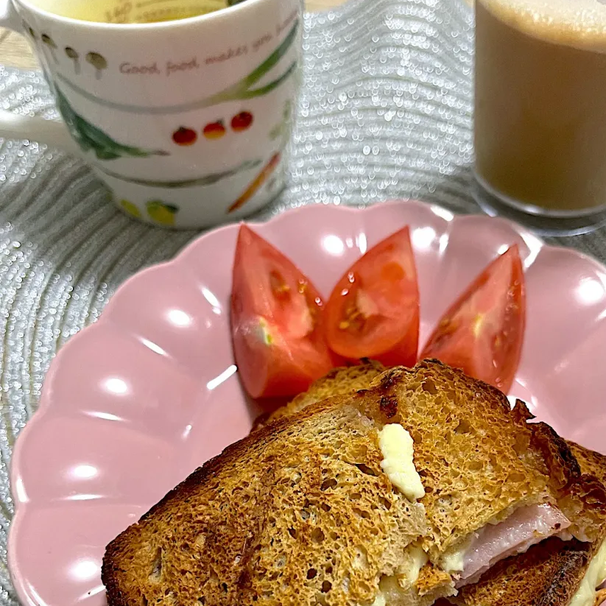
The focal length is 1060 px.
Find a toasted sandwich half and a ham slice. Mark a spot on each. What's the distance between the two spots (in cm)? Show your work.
Toasted sandwich half: at (329, 542), depth ≈ 27.7 cm
Ham slice: at (504, 540), depth ≈ 28.5 cm
Offset in the image plane ≈ 4.7 cm
Depth offset = 28.5 - 27.7 = 0.8 cm
Straight-line distance = √(offset in the image plane² + depth offset²) = √(4.7² + 0.8²) = 4.8 cm
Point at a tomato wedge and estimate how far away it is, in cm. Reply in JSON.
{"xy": [275, 321], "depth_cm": 34.5}
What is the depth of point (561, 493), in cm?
28.8
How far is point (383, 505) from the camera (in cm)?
27.9
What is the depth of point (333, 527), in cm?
27.8
